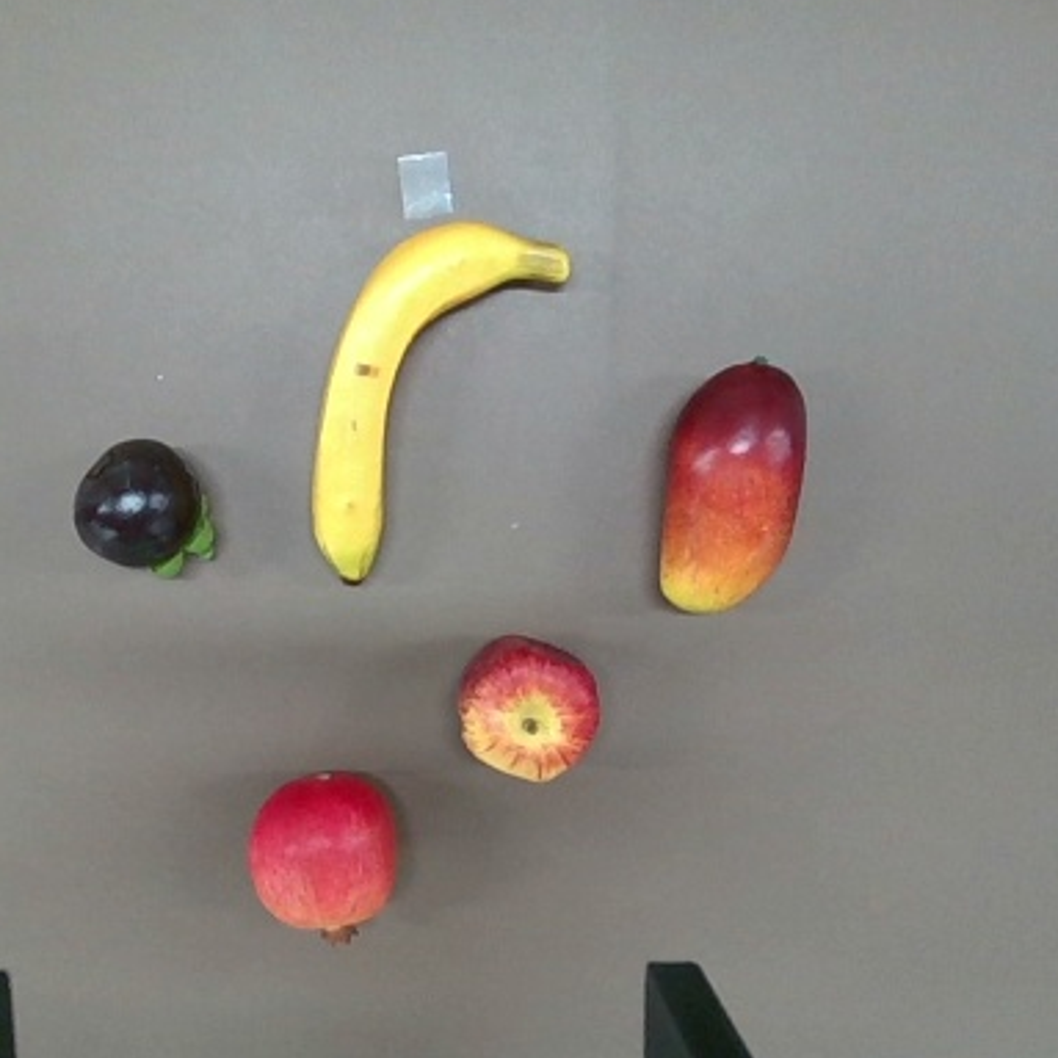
Query: Ignore everything else; how wide is the mangosteen @ 139,504?
Result: 6 centimeters.
Query: How long is the mango @ 730,484 physically?
Result: 12 centimeters.
Query: How far does the banana @ 382,379 sit from the mangosteen @ 139,504?
Result: 13 centimeters.
Query: How much is the width of the mango @ 730,484?
Result: 6 centimeters.
Query: Measure the width of the pomegranate @ 324,852 from the image.
Result: 7 centimeters.
